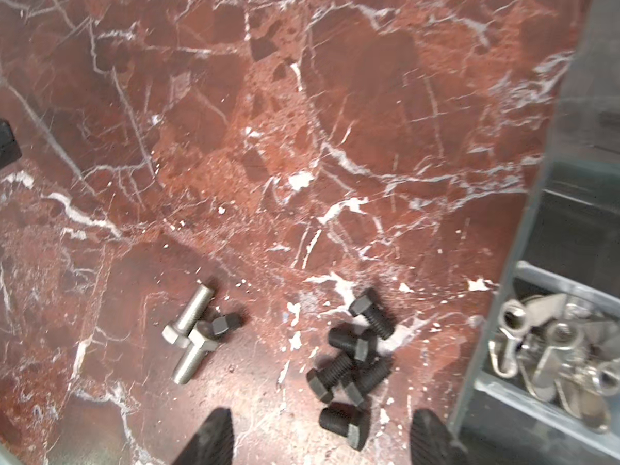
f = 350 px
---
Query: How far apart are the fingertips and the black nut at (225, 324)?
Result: ~198 mm.
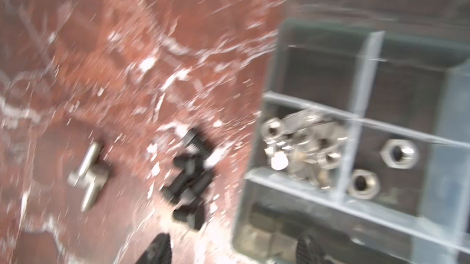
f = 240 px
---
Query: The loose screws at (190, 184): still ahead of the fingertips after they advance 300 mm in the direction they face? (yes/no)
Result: No.
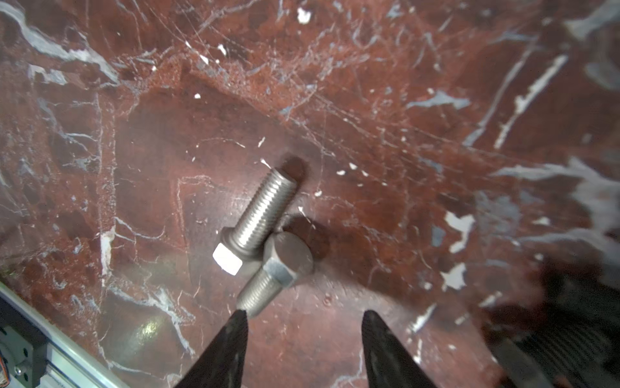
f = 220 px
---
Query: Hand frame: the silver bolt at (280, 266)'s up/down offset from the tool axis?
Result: Up: 20 mm.
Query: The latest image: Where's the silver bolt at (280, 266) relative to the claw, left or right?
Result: Left.
